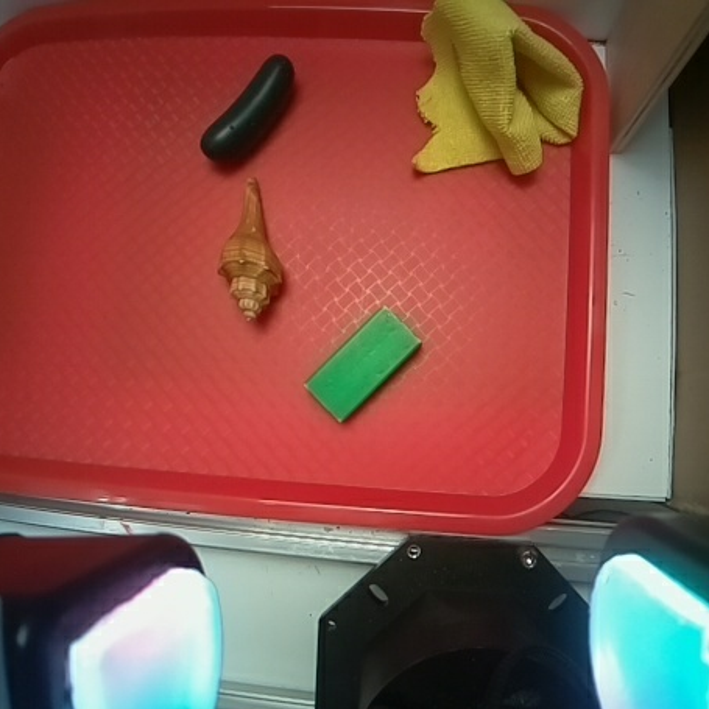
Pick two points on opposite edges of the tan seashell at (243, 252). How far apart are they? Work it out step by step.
Real size: about 2.8 cm
Opposite edges: (221, 259), (270, 244)
Size in the image = sqrt((270 - 221)^2 + (259 - 244)^2) = 51 px
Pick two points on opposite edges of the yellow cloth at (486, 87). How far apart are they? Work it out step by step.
Real size: about 9.1 cm
Opposite edges: (422, 86), (581, 89)
Size in the image = sqrt((581 - 422)^2 + (89 - 86)^2) = 159 px
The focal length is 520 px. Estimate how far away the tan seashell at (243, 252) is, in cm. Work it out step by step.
Distance from the camera = focal length * real size / size in the image = 520 * 2.8 / 51 = 28.5 cm
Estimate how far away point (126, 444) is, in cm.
28.9
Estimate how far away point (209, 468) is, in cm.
28.7
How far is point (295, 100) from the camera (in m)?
0.306
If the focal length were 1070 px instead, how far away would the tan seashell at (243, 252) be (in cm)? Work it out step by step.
Distance from the camera = focal length * real size / size in the image = 1070 * 2.8 / 51 = 58.7 cm
